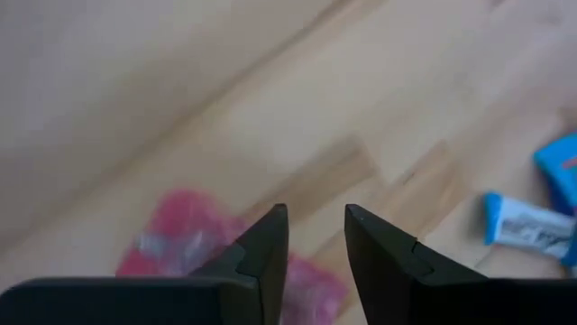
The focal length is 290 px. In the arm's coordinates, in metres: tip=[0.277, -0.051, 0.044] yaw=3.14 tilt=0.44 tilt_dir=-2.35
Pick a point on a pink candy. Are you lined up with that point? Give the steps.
Pink candy: pixel (181, 248)
Going straight down, the gripper lands at: (279, 197)
Gap right in the picture ≈ -0.051 m
Gap up in the picture ≈ -0.024 m
Picture right, in the arm's axes = (cos(yaw), sin(yaw)) = (cos(3.14), sin(3.14)) = (-1.000, 0.002)
Picture up, in the arm's axes = (-sin(yaw), cos(yaw)) = (-0.002, -1.000)
Move = gap right · picture right + gap up · picture up = -0.051 · (-1.000, 0.002) + (-0.024) · (-0.002, -1.000) = (0.051, 0.024) m
New position = tip + move = (0.277, -0.051) + (0.051, 0.024) = (0.328, -0.027) m
Distance to move = √(0.051² + 0.024²) = 0.056 m
Lined up (within 0.02 m)? 0.056 ≥ 0.02, so no
